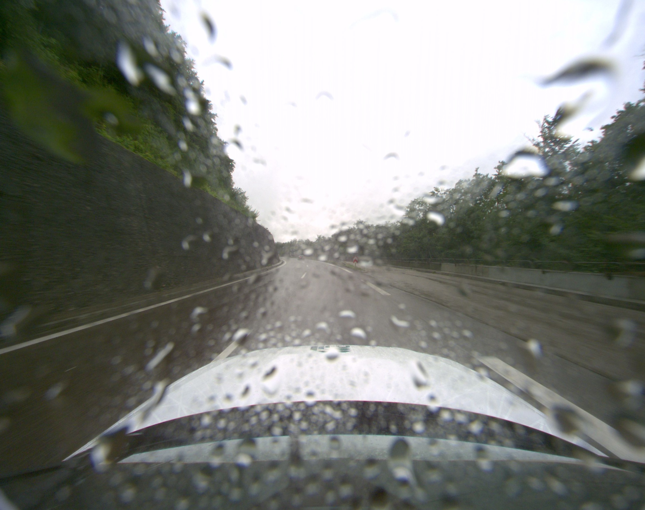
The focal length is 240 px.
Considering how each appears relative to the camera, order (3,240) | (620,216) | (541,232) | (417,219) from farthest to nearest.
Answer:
(417,219)
(541,232)
(620,216)
(3,240)

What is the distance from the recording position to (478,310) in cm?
636

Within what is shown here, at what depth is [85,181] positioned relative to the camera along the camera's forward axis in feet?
27.0

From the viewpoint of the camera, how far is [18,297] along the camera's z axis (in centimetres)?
562

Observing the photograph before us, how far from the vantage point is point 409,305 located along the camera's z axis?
7.01m

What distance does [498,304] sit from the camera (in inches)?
285

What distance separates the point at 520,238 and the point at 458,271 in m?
6.02

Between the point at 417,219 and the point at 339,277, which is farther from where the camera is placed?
the point at 417,219

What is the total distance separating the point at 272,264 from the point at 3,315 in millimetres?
32095

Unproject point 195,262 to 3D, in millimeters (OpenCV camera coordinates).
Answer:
(-7354, 468, 13458)

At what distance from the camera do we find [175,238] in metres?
12.5

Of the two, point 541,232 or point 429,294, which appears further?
point 541,232

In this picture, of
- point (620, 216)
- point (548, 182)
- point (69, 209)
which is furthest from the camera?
point (548, 182)

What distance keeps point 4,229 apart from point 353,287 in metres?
23.9

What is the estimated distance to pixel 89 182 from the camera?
828cm

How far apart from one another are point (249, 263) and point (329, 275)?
8621 millimetres

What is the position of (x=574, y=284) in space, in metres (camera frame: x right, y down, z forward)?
(9.88, 1.21, 9.64)

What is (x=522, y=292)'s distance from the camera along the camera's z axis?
9.86 m

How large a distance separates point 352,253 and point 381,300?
751 inches

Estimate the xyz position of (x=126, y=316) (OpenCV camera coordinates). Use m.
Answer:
(-5.33, 1.63, 6.40)

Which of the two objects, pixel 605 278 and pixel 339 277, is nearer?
pixel 605 278

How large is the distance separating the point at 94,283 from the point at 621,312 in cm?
1509

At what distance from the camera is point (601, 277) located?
859 centimetres
